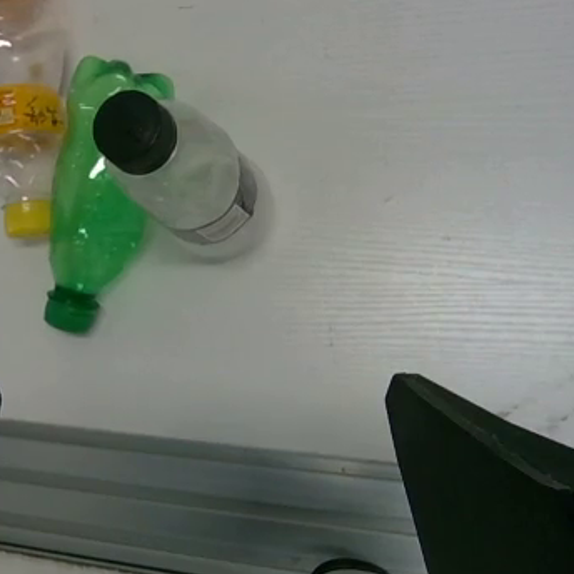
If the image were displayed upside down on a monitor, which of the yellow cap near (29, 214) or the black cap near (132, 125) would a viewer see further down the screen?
The black cap.
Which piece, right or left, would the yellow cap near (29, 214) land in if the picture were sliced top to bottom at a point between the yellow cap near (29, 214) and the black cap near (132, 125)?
Left.
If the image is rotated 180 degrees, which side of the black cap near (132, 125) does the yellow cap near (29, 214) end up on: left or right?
Right.
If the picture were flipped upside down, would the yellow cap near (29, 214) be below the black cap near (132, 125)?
No.
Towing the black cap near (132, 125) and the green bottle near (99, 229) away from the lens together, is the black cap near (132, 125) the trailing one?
Yes.
